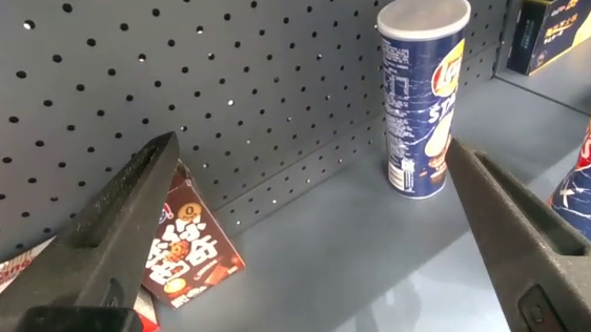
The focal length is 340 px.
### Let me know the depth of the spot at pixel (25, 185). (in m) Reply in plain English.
0.258 m or so.

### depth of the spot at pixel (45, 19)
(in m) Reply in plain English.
Approximately 0.210 m.

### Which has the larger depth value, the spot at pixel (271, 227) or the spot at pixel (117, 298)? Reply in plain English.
The spot at pixel (271, 227) sits farther back.

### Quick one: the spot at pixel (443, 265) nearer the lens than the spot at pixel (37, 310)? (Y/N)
N.

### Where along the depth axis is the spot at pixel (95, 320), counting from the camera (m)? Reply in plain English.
The spot at pixel (95, 320) sits about 0.061 m away.

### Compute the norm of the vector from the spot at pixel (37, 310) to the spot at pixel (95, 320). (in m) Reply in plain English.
Around 0.010 m, point to point.

